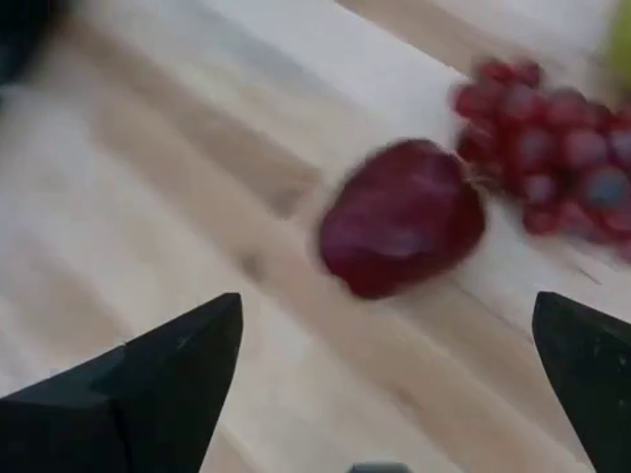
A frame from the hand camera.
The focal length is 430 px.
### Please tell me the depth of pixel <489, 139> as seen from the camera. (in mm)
186 millimetres

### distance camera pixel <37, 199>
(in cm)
36.3 centimetres

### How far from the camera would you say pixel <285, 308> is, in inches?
10.4 inches

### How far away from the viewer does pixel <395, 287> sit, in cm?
19.2 centimetres

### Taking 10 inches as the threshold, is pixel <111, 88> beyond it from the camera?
yes

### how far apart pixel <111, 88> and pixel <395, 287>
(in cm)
28.2 centimetres

